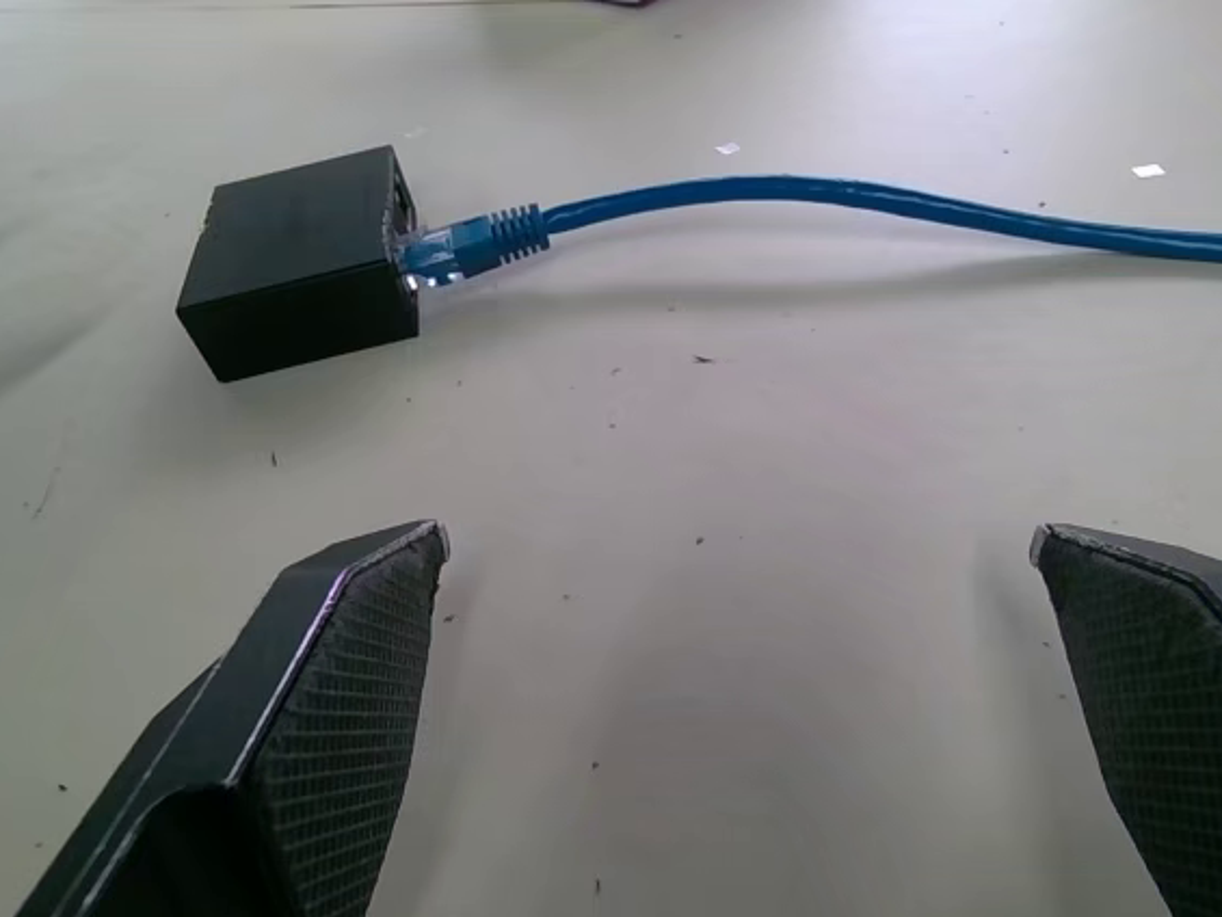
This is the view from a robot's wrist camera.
More than 9 centimetres wide: is that true of the small black box @ <293, 282>? Answer yes or no. -> No.
